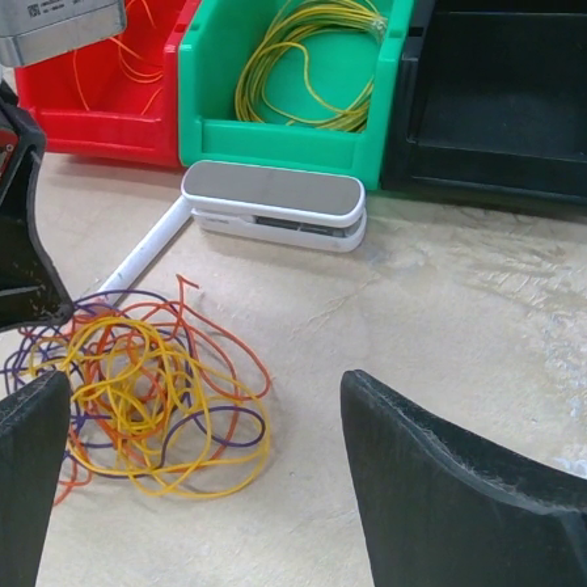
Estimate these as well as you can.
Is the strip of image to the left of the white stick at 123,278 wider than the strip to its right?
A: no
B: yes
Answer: A
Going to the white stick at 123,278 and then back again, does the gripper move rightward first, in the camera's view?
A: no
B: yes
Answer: A
